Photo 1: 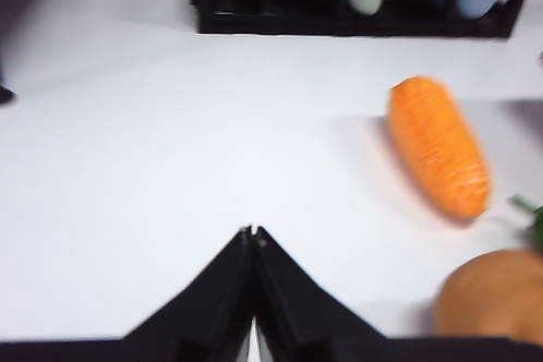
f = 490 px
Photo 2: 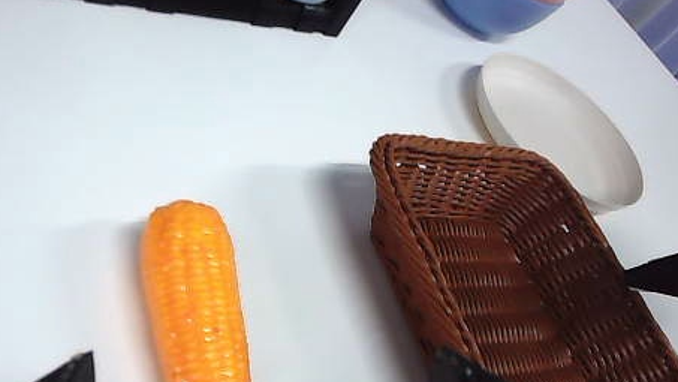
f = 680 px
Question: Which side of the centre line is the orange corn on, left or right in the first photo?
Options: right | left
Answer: right

